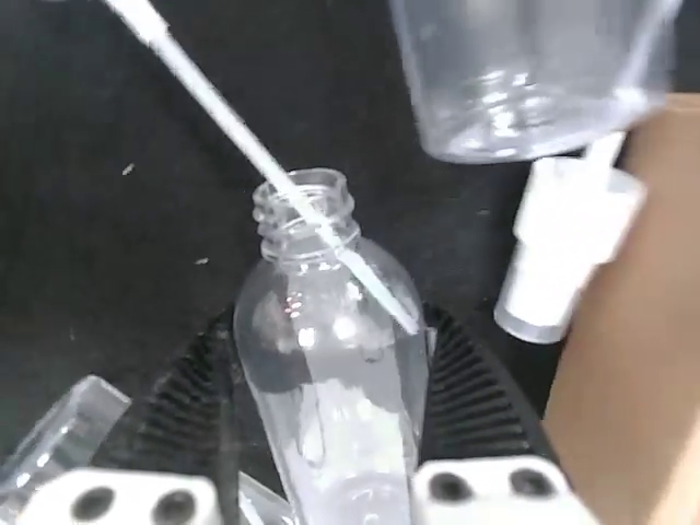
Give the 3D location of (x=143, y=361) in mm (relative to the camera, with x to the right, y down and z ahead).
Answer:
(-57, 30, 142)

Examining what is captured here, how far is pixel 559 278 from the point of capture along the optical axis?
0.112m

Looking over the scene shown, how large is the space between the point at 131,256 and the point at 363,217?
0.198 feet

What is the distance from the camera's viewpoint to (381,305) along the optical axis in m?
0.111

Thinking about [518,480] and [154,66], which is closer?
[518,480]

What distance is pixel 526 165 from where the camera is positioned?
0.387 ft

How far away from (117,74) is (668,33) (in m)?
0.118

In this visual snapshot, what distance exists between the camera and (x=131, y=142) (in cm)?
11.5

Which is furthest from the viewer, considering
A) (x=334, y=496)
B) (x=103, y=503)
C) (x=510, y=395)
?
(x=334, y=496)

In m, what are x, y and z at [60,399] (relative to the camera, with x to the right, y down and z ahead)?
(-0.077, 0.039, 0.135)

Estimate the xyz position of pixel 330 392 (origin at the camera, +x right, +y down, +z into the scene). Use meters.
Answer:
(-0.003, 0.031, 0.114)

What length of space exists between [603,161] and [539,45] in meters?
0.030

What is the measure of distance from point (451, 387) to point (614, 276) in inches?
1.86

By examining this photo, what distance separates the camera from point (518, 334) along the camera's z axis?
4.78 inches

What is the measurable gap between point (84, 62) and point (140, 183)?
2.8 centimetres

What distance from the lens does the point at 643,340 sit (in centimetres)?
10.2

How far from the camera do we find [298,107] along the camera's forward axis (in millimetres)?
112

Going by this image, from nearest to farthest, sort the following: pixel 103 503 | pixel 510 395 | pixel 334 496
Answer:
pixel 103 503 → pixel 510 395 → pixel 334 496

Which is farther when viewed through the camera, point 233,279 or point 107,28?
point 233,279

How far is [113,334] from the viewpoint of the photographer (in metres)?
0.138

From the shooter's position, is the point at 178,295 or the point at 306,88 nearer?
the point at 306,88

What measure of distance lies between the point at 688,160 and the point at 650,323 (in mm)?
32

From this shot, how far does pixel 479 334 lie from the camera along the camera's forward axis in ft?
0.455
